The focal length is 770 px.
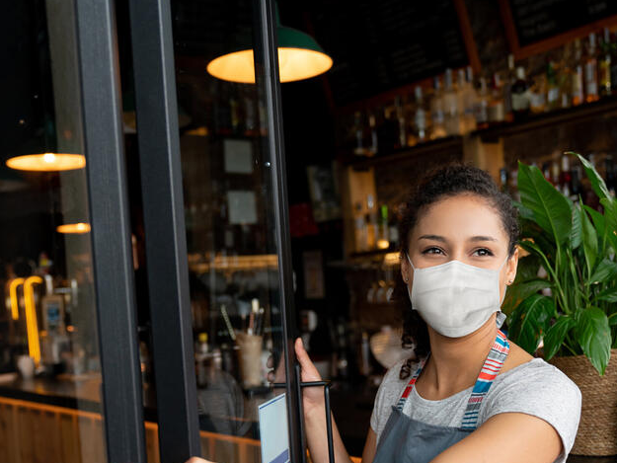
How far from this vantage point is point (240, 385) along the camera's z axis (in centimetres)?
138

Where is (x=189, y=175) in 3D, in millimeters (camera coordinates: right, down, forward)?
(-255, -120, 1670)

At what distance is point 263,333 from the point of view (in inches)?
81.6

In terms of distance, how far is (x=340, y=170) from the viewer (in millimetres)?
4868

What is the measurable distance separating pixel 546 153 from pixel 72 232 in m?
3.22

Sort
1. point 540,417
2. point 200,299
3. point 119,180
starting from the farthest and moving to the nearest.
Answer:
point 200,299
point 540,417
point 119,180

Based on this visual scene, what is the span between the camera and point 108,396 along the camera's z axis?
31.1 inches

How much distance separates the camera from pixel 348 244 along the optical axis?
4852 mm

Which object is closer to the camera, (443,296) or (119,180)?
(119,180)

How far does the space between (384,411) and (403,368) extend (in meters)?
0.10

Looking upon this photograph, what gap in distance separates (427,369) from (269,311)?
35 centimetres

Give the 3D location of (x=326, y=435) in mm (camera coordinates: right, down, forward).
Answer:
(35, 403, 1515)

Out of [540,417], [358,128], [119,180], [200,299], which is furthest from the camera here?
[358,128]

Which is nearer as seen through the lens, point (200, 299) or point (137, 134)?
point (137, 134)

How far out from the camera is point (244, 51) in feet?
4.45

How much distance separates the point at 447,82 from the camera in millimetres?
4033

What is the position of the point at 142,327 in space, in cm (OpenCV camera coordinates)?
(-18, 10, 85)

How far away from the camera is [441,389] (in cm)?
141

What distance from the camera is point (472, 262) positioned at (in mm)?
1343

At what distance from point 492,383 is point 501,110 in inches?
106

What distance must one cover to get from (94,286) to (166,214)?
10 centimetres

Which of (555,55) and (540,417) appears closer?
(540,417)

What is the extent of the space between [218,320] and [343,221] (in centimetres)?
310
